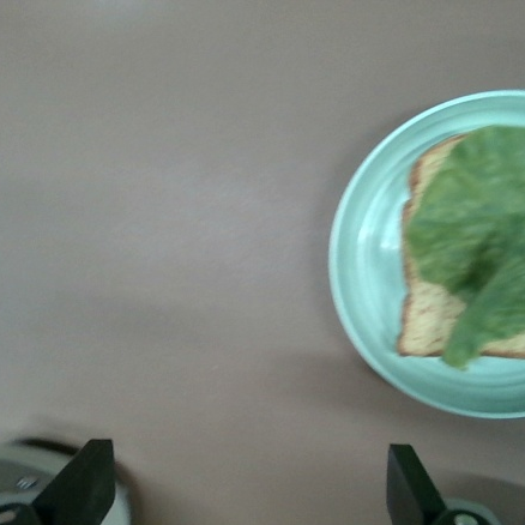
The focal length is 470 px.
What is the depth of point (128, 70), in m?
0.347
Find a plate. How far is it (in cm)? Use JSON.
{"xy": [496, 388], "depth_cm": 30.1}
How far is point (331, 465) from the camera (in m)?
0.340
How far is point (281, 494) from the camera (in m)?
0.351
